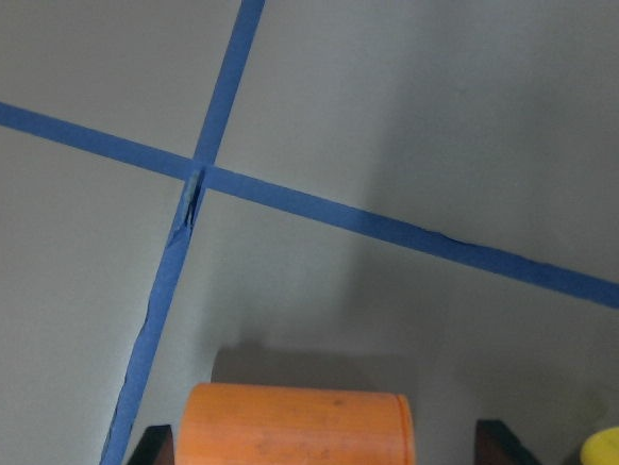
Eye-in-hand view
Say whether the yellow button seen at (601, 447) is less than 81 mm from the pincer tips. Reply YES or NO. NO
